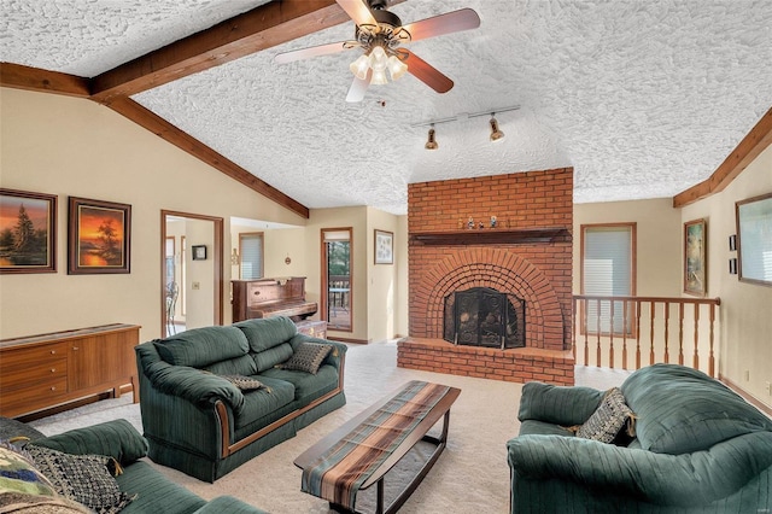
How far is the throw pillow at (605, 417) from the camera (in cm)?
186.6
